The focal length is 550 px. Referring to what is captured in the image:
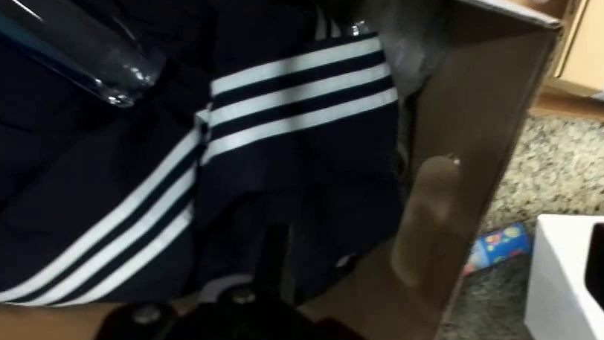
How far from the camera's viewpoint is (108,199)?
430mm

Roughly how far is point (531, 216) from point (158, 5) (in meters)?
0.465

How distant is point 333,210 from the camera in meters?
0.413

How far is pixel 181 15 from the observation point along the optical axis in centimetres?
38.6

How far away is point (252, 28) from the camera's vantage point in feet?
1.224

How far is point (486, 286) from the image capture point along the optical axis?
2.056 feet

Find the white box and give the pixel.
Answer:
(471, 81)

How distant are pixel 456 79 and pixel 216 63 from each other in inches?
6.60

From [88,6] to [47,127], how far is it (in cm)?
9.4

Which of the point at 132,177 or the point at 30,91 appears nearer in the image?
the point at 30,91

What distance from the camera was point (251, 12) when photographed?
1.217 feet

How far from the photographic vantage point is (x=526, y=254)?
61.0 centimetres

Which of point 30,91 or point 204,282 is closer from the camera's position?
point 30,91

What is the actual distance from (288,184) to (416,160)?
10.7cm

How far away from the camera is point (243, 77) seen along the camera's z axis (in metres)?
0.380

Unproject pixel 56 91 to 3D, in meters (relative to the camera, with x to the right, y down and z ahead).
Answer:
(-0.172, -0.054, 0.399)

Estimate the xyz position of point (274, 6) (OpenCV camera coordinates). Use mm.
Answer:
(-18, -108, 369)

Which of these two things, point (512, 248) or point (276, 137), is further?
point (512, 248)
